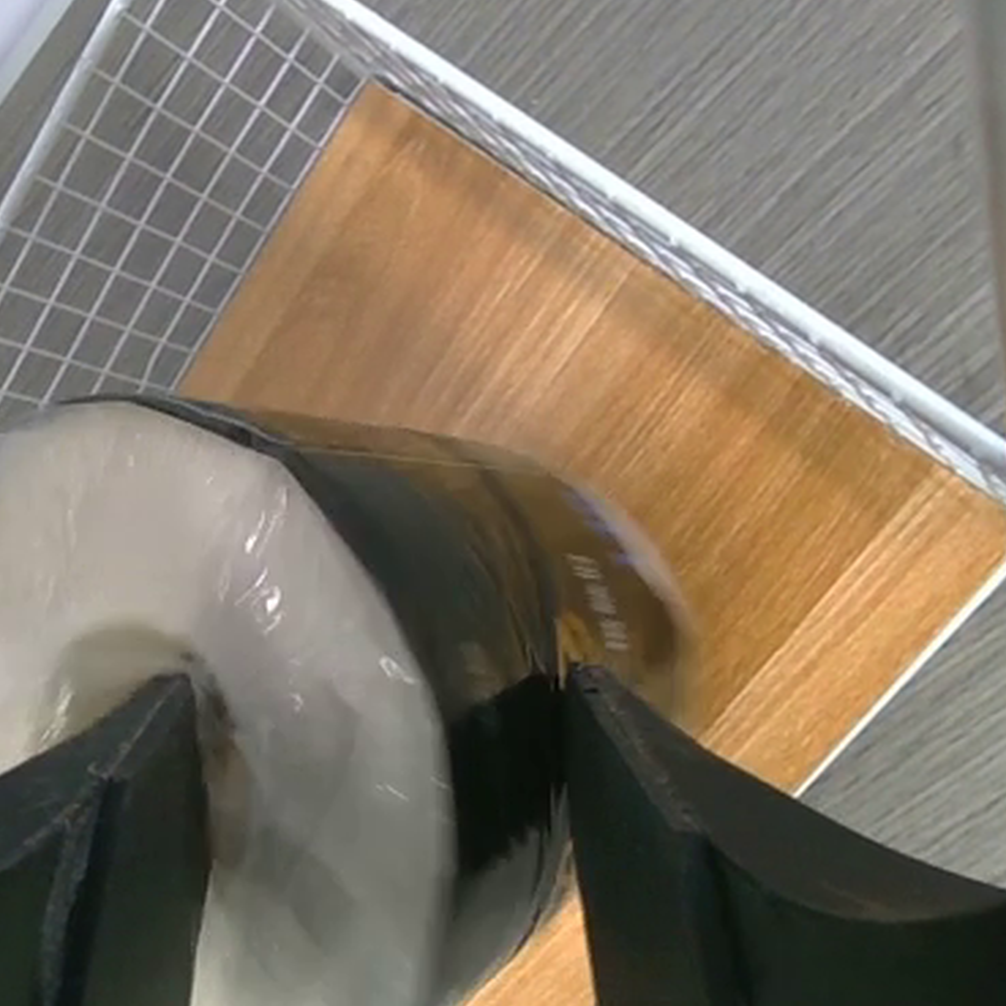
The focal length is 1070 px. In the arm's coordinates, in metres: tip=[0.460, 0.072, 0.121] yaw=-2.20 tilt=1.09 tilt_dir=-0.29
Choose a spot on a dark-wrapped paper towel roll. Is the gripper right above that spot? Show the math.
Dark-wrapped paper towel roll: pixel (383, 598)
Going straight down, the gripper lands at: (393, 691)
Offset right in the picture ~ 0.019 m
Offset up in the picture ~ 0.010 m
Picture right, in the arm's axes = (cos(yaw), sin(yaw)) = (cos(-2.20), sin(-2.20)) = (-0.589, -0.808)
Picture up, in the arm's axes = (-sin(yaw), cos(yaw)) = (0.808, -0.589)
Move = offset right * picture right + offset up * picture up = 0.019 * (-0.589, -0.808) + 0.010 * (0.808, -0.589) = (-0.003, -0.021) m
Target = tip + move = (0.460, 0.072) + (-0.003, -0.021) = (0.457, 0.051) m
Distance to move = sqrt((-0.003)**2 + (-0.021)**2) = 0.021 m
Lined up (within 0.02 m)? 0.021 >= 0.02, so no
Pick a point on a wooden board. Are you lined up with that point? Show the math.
Wooden board: pixel (423, 293)
Going straight down, the gripper lands at: (393, 691)
Offset right in the picture ~ -0.051 m, ignoring height (the point only appears right of the landing spot because of the viewpoint)
Offset up in the picture ~ 0.097 m
Picture right, in the arm's axes = (cos(yaw), sin(yaw)) = (cos(-2.20), sin(-2.20)) = (-0.589, -0.808)
Picture up, in the arm's axes = (-sin(yaw), cos(yaw)) = (0.808, -0.589)
Move = offset right * picture right + offset up * picture up = -0.051 * (-0.589, -0.808) + 0.097 * (0.808, -0.589) = (0.108, -0.016) m
Target = tip + move = (0.460, 0.072) + (0.108, -0.016) = (0.568, 0.056) m
Distance to move = sqrt(0.108**2 + (-0.016)**2) = 0.109 m
Lined up (within 0.02 m)? 0.109 >= 0.02, so no
